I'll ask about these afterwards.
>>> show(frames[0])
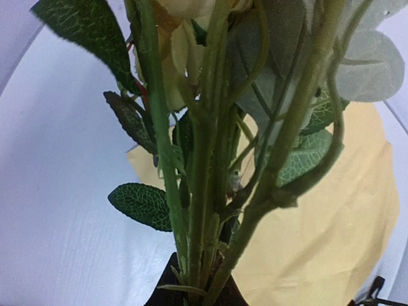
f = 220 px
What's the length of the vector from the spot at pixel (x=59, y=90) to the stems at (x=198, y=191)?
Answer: 25.5 centimeters
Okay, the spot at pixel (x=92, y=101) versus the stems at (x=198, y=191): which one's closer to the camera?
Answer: The stems at (x=198, y=191)
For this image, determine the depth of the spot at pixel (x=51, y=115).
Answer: 22.4 centimeters
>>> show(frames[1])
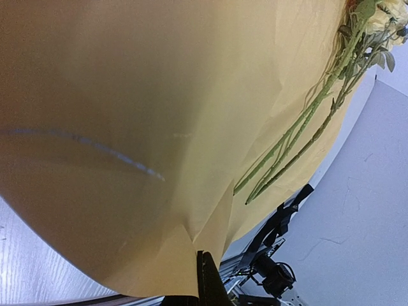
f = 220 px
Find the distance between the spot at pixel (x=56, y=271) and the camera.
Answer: 13.6 centimeters
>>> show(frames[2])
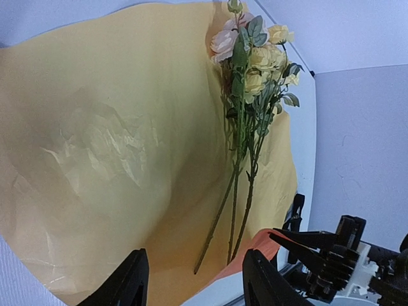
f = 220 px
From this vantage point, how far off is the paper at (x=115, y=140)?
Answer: 21.9 centimeters
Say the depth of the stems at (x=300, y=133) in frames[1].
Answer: 28.5 centimeters
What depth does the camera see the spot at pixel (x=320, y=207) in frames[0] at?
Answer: 33.0 centimeters
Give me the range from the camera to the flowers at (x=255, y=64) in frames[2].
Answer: 32.2 centimeters
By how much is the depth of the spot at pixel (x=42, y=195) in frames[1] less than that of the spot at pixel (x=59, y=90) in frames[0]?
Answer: 13.1 centimeters
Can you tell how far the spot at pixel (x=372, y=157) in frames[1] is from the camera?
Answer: 61.8 centimeters
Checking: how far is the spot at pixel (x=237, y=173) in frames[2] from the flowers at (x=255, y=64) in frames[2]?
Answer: 18.3 centimeters
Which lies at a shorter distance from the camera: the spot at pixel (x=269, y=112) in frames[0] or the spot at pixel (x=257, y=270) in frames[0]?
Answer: The spot at pixel (x=269, y=112) in frames[0]
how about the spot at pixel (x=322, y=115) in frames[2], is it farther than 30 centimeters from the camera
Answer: Yep
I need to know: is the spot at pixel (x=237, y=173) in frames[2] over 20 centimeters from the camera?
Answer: Yep
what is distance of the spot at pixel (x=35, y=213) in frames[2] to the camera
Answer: 15.6 centimeters
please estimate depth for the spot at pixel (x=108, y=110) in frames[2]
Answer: 21.3 centimeters
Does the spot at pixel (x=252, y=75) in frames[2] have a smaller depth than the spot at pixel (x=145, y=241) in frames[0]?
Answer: Nope
